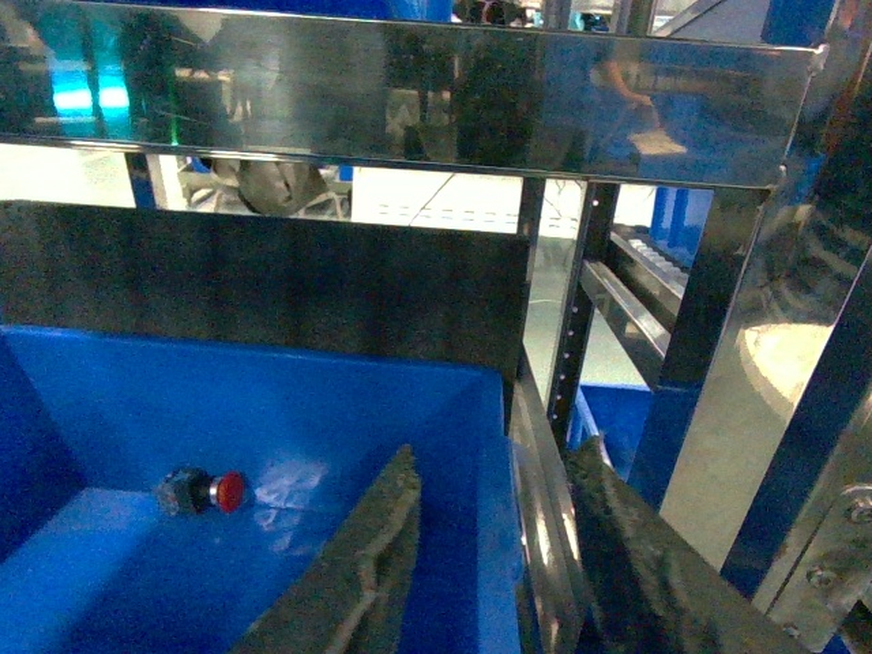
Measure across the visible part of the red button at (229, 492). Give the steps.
True span ≈ 3.6 cm
Opposite edges: (224, 511), (236, 472)
Span in the image = √((236 − 224)² + (511 − 472)²) = 41 px
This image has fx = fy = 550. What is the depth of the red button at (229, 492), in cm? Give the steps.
Distance = focal length × true span / span in the image = 550 × 3.6 / 41 = 48.3 cm
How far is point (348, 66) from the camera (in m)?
0.152
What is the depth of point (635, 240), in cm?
88.0
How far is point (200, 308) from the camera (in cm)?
49.0
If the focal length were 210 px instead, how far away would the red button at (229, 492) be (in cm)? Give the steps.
Distance = focal length × true span / span in the image = 210 × 3.6 / 41 = 18.4 cm
